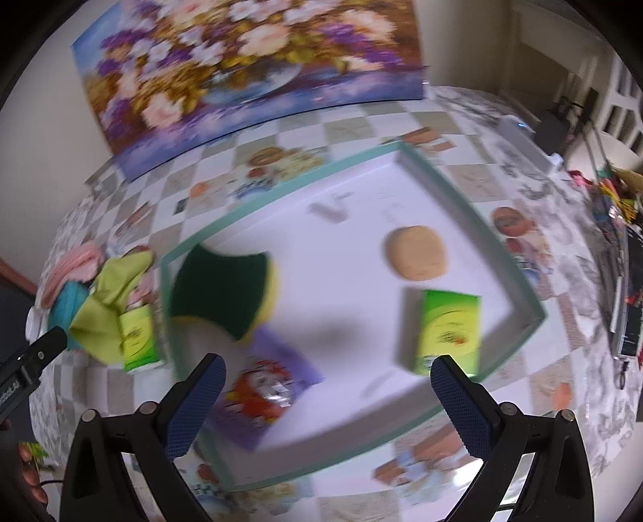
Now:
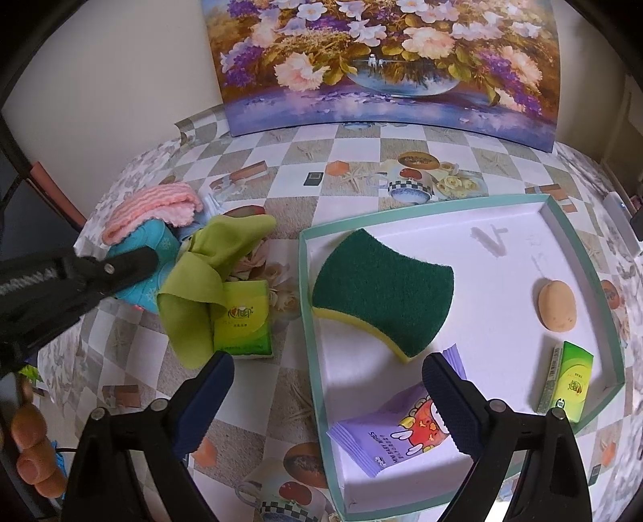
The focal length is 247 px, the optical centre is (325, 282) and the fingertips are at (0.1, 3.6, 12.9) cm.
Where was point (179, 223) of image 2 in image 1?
[87, 278]
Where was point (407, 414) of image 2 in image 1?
[231, 389]
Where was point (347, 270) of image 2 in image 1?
[189, 282]
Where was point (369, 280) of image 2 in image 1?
[204, 285]
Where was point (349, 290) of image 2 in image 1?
[192, 297]
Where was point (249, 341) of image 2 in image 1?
[142, 354]
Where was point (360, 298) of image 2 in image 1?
[200, 301]
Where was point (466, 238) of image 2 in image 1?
[303, 216]
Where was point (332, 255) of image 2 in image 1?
[179, 273]
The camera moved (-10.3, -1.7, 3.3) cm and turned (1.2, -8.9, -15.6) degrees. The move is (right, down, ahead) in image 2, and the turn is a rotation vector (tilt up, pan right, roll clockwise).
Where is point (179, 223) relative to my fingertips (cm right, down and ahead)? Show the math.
Match in image 1: (87, 278)
Lens distortion: too large to triangulate
Estimated depth: about 20.1 cm
Right of the camera: about -13.9 cm
Down from the camera: about -5.7 cm
Offset = (right, down, depth) - fingertips = (-13.9, -5.7, 20.1) - (0.1, 3.6, 12.9) = (-14.0, -9.3, 7.2) cm
Between the fingers? no
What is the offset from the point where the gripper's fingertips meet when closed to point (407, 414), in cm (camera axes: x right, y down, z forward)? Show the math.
Match in image 1: (231, 389)
Lens distortion: too large to triangulate
Estimated depth: about 11.9 cm
Right of the camera: about 4.6 cm
Down from the camera: about 7.4 cm
Offset = (right, down, depth) - fingertips = (4.6, 7.4, 11.9) - (0.1, 3.6, 12.9) = (4.5, 3.8, -1.0) cm
Between the fingers? no
